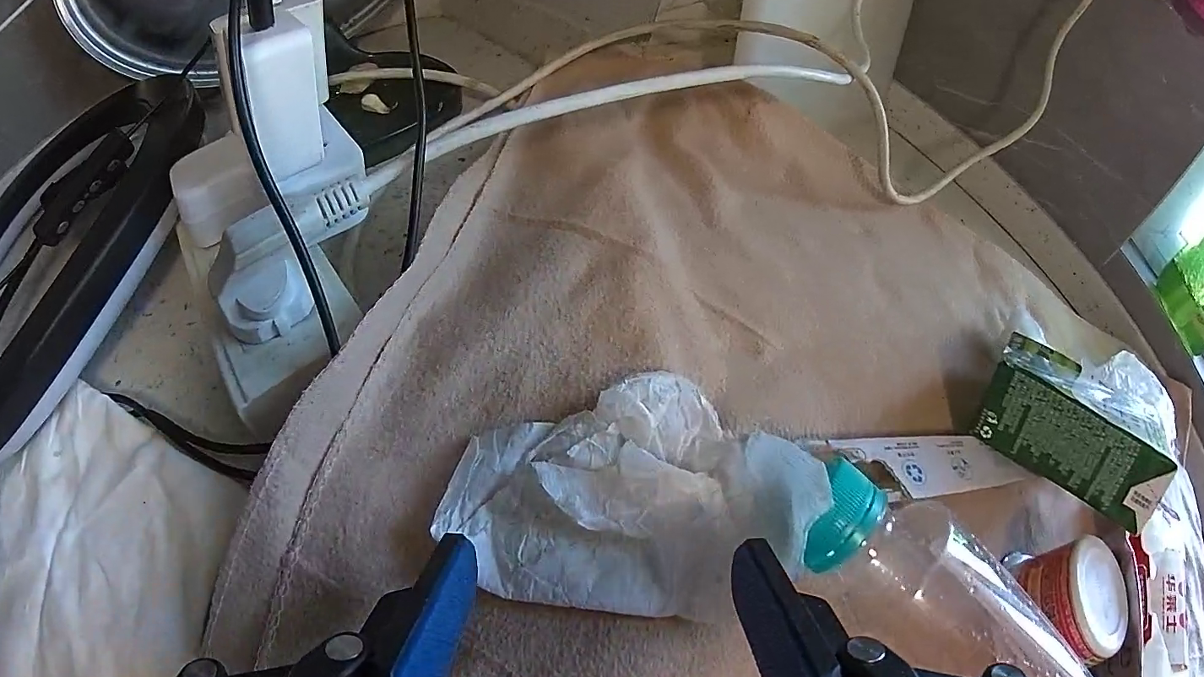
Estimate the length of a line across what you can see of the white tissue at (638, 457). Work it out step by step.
Real span ≈ 7.4 cm
Endpoints: (618, 613), (649, 373)
Span in pixels = √((649 - 618)² + (613 - 373)²) = 242 px
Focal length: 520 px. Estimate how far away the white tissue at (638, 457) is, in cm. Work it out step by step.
Depth = focal length · real span / span in pixels = 520 · 7.4 / 242 = 15.9 cm
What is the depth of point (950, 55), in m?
0.309
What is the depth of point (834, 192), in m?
0.266
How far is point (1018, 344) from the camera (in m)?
0.188
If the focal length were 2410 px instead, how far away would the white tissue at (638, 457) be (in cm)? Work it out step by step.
Depth = focal length · real span / span in pixels = 2410 · 7.4 / 242 = 73.7 cm
